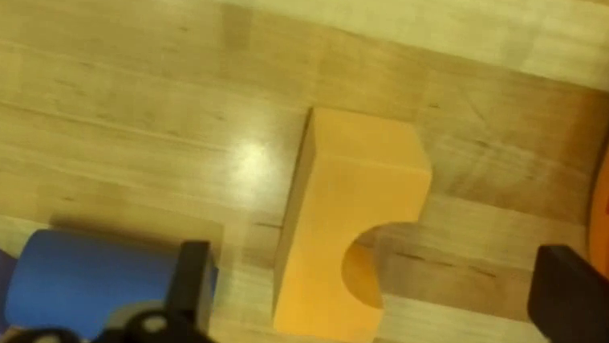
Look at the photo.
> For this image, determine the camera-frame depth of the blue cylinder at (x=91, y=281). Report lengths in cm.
I'd estimate 20.9 centimeters.
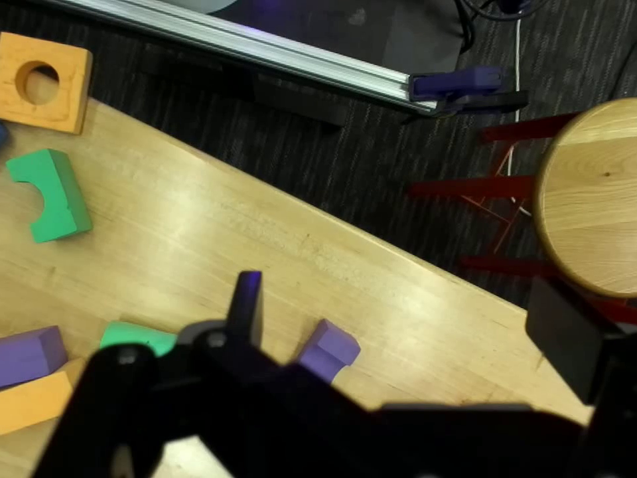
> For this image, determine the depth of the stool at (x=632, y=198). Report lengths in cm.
I'd estimate 82.5 centimeters.
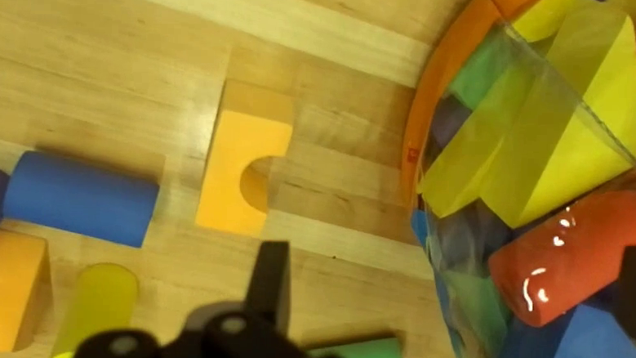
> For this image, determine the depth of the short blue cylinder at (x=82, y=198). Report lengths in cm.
I'd estimate 32.7 centimeters.
